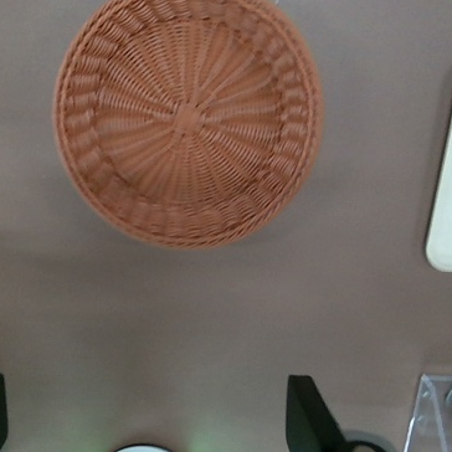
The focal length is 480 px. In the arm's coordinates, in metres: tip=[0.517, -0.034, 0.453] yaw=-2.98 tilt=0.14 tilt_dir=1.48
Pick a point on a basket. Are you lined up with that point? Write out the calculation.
Basket: pixel (189, 109)
Spot straight below the gripper: (185, 164)
Error right in the picture ≈ 0.005 m
Error up in the picture ≈ 0.066 m
Picture right, in the arm's axes = (cos(yaw), sin(yaw)) = (cos(-2.98), sin(-2.98)) = (-0.987, -0.161)
Picture up, in the arm's axes = (-sin(yaw), cos(yaw)) = (0.161, -0.987)
Move = error right × picture right + error up × picture up = 0.005 × (-0.987, -0.161) + 0.066 × (0.161, -0.987) = (0.006, -0.066) m
Goal = tip + move = (0.517, -0.034) + (0.006, -0.066) = (0.523, -0.100) m
Distance to move = √(0.006² + (-0.066)²) = 0.066 m
Lined up (within 0.02 m)? 0.066 ≥ 0.02, so no
